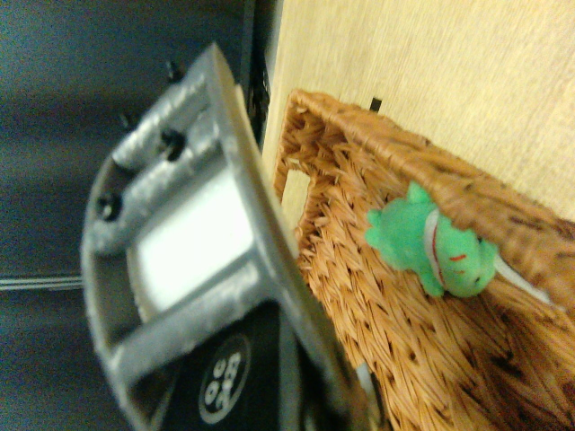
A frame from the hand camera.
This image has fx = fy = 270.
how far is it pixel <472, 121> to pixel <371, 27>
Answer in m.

The real-world distance between pixel <472, 121> and pixel <371, 27> is approximately 0.132 metres.

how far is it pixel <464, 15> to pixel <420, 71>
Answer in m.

The real-world distance between pixel <464, 15> and pixel <420, 71> is approximately 0.038 metres.

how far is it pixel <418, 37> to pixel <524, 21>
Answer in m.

The real-world distance between pixel <418, 37> and pixel <524, 21> is approximately 0.069 metres.

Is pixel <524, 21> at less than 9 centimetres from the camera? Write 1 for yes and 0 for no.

0

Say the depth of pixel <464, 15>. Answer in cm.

The depth of pixel <464, 15> is 14.6 centimetres.

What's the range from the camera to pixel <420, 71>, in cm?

Pixel <420, 71> has a depth from the camera of 17.8 centimetres.

